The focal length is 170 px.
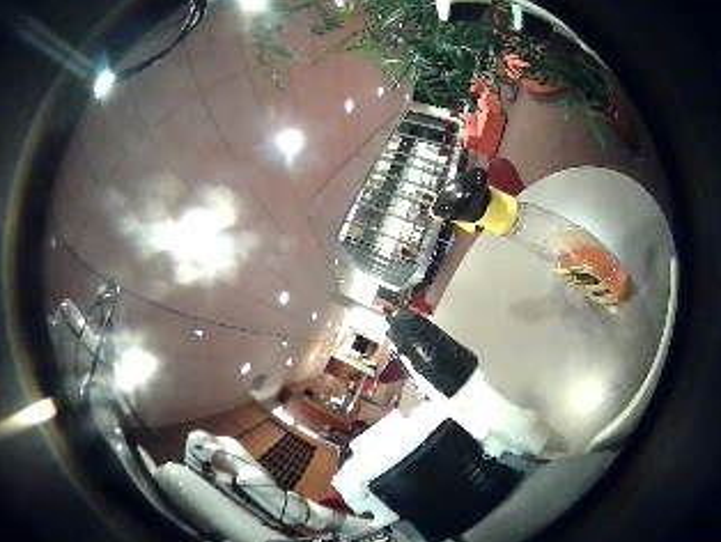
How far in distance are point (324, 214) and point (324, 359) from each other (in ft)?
17.98

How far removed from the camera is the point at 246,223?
2.05 metres

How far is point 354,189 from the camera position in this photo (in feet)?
14.32

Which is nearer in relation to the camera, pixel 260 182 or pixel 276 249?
pixel 260 182

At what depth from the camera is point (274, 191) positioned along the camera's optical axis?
2.24m

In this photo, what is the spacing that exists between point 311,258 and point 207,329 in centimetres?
247.9

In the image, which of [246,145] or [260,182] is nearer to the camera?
[246,145]

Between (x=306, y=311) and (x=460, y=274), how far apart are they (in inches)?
173.64

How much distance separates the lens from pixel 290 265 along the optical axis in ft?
10.77

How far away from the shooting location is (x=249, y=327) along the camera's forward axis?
9.158ft

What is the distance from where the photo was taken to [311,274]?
408.8 centimetres

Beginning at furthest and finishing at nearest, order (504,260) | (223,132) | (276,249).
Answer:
(276,249) → (223,132) → (504,260)

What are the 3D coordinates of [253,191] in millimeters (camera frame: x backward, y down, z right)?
(-1934, -1027, -1387)

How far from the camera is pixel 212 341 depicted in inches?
81.53

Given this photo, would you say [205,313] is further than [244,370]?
No

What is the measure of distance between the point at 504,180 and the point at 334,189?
11.397 ft

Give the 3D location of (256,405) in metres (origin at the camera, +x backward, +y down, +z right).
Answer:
(-3.435, 3.555, -2.730)

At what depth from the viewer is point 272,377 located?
4029mm

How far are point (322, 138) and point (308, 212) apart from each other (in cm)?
136.6

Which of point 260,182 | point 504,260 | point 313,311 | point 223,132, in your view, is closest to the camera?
point 504,260

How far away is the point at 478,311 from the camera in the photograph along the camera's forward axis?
421 millimetres

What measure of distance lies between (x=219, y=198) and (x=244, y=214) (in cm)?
43.5

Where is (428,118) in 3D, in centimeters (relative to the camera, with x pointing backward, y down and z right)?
(-472.1, -547.0, 244.9)
